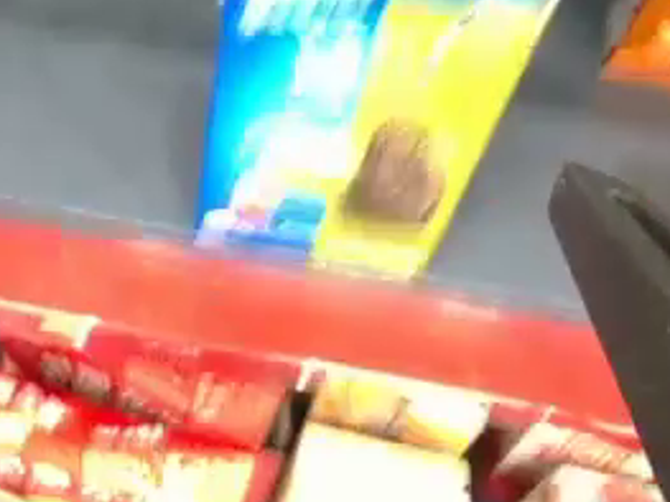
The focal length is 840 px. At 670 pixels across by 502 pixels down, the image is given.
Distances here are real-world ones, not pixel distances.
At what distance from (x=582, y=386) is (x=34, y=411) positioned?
38.0 cm

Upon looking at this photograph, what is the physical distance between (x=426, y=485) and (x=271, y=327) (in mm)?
285

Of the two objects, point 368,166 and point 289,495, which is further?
point 289,495

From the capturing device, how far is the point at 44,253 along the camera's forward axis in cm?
30.9

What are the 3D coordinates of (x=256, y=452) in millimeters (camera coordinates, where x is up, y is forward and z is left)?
(-140, 582, 57)

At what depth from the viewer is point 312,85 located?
25.5cm

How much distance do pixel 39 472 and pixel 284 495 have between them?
0.567ft

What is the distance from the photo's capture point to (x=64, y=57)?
1.221 ft

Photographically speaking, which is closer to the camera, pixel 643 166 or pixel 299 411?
pixel 643 166

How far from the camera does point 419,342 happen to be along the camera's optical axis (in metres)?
0.33

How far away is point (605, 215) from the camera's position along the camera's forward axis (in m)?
0.12

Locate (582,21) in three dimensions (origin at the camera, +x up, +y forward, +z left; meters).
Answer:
(0.118, 0.451, -0.124)

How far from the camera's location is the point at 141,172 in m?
0.34

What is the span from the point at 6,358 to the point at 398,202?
446 millimetres

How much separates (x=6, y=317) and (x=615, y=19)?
12.46 inches

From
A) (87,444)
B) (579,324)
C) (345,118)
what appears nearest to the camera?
(345,118)

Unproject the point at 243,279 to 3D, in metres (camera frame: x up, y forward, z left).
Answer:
(-0.011, 0.313, 0.036)

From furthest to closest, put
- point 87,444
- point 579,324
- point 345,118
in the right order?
point 87,444
point 579,324
point 345,118

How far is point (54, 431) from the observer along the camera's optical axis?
1.820 feet

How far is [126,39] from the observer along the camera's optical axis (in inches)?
15.22

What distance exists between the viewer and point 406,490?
22.14 inches

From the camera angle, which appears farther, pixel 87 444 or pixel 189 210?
pixel 87 444

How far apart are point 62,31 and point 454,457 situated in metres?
0.37
